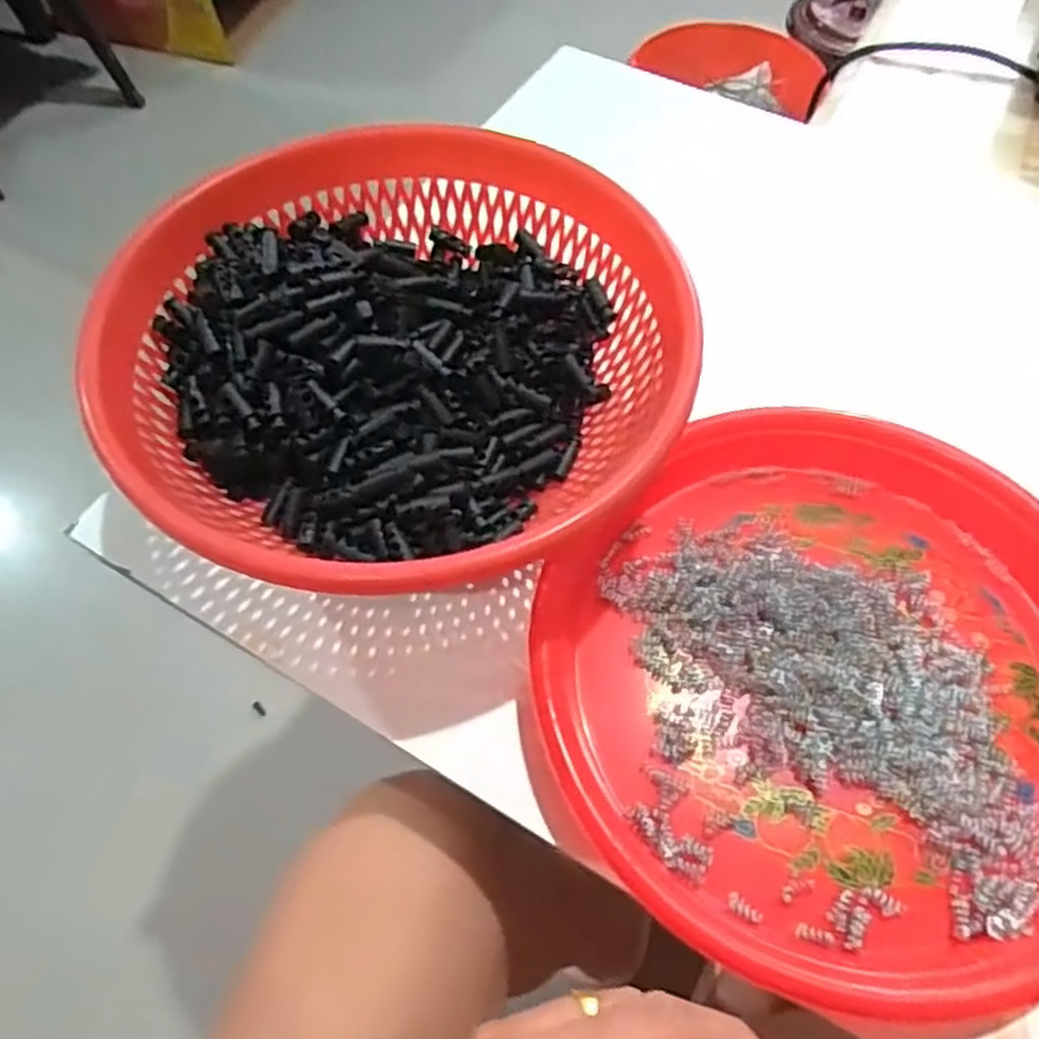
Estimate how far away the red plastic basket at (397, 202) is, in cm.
37.2
